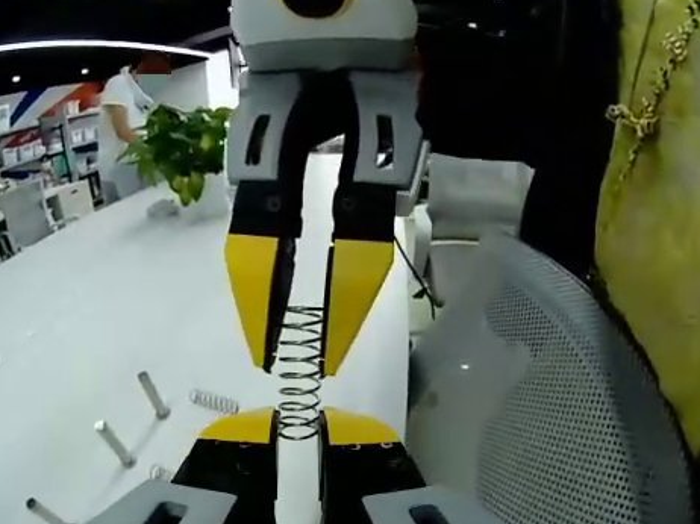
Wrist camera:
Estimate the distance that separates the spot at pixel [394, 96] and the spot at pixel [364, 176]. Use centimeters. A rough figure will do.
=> Approx. 4 centimeters
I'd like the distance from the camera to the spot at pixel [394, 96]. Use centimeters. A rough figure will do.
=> Approx. 12 centimeters
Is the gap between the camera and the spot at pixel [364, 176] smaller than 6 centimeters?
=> No
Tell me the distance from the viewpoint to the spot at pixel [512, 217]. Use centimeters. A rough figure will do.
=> Approx. 123 centimeters
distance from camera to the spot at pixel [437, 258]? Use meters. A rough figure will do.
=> Approx. 1.24 meters
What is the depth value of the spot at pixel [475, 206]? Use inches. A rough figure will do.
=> Approx. 49 inches
